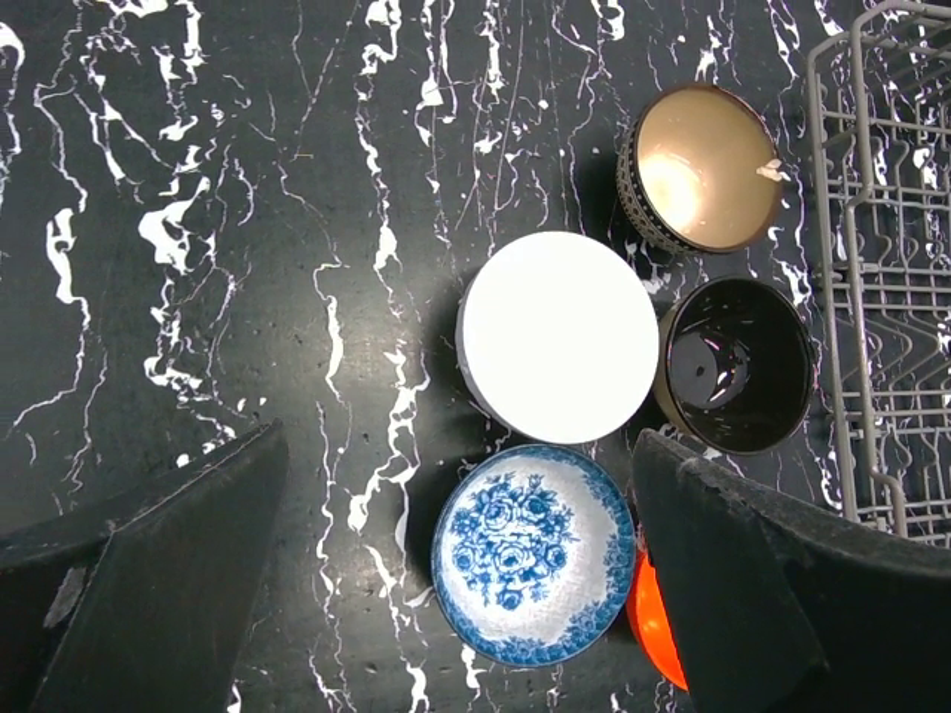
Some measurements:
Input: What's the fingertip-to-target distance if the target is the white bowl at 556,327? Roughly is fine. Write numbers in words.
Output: Seven inches
